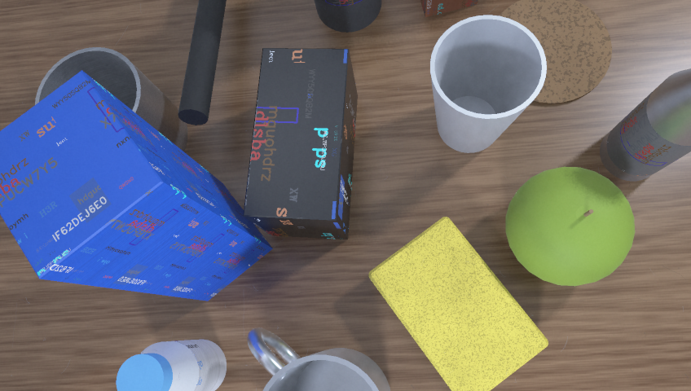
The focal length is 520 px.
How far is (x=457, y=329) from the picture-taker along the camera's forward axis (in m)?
0.367

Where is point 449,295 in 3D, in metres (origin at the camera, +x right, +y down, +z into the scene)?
(0.074, 0.071, 0.373)

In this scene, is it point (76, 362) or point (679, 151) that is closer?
point (679, 151)

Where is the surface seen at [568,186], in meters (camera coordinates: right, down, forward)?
(0.146, -0.006, 0.344)

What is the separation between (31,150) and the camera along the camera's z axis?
0.790ft

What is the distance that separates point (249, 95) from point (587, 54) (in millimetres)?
289

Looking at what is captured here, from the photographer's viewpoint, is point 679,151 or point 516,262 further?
point 516,262

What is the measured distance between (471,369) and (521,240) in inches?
3.72

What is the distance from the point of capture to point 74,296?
1.432ft

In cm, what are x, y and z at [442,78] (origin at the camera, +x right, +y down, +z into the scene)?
(7.3, -8.7, 39.0)

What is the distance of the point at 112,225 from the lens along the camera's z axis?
0.758ft

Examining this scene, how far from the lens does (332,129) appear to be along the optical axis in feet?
1.188

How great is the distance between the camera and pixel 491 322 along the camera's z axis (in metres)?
0.365

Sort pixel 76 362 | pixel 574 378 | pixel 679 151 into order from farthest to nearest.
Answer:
pixel 76 362
pixel 574 378
pixel 679 151

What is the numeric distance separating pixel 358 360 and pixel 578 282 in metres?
0.157

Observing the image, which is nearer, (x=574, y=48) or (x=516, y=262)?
(x=516, y=262)

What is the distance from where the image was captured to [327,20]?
46.2 centimetres

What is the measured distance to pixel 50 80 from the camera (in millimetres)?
392

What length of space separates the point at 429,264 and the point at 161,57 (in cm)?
30.9

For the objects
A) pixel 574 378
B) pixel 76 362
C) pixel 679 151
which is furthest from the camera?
pixel 76 362

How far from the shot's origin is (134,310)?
428mm

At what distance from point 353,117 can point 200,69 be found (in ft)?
0.407

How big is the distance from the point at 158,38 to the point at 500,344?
397 mm
